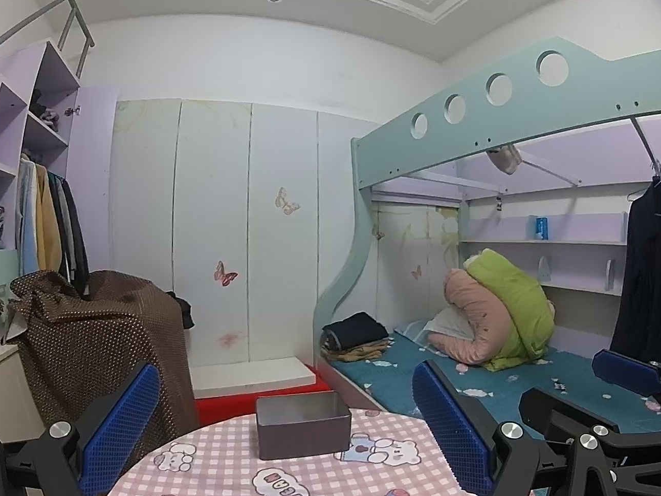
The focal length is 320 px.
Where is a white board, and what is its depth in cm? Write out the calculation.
Pixel: (282, 215)
Endpoints: (249, 233), (317, 233)
Size in pixels = 317 - 249 = 68 px
True size ≈ 39.3 cm
Distance from the camera = focal length × true size / size in pixels = 320 × 39.3 / 68 = 184.9 cm
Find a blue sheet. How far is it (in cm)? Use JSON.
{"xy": [507, 384], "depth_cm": 110.6}
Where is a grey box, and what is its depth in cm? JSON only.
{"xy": [313, 423], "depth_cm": 43.4}
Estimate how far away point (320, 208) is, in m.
1.81
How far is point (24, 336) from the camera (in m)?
0.73
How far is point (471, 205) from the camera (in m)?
2.05
